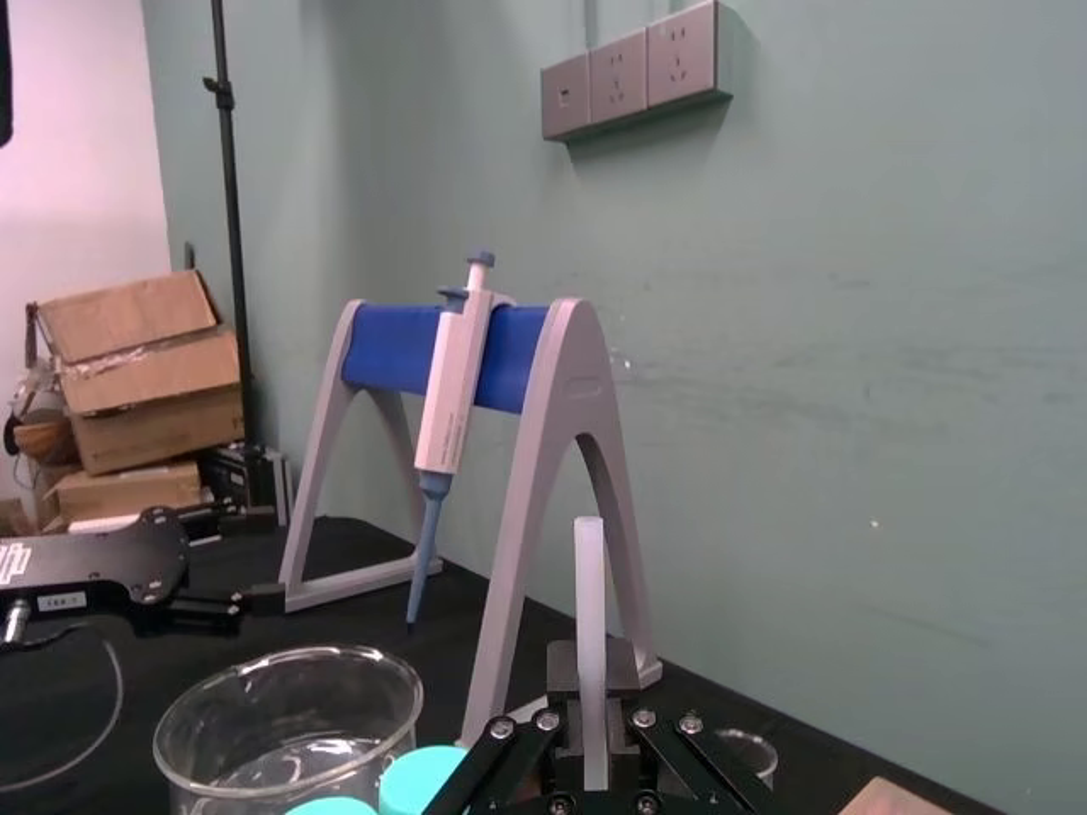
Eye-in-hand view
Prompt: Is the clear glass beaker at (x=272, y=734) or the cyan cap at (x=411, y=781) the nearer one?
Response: cyan cap

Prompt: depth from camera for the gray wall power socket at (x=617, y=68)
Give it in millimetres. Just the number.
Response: 756

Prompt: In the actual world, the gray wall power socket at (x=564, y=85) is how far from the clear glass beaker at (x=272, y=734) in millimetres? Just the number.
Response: 775

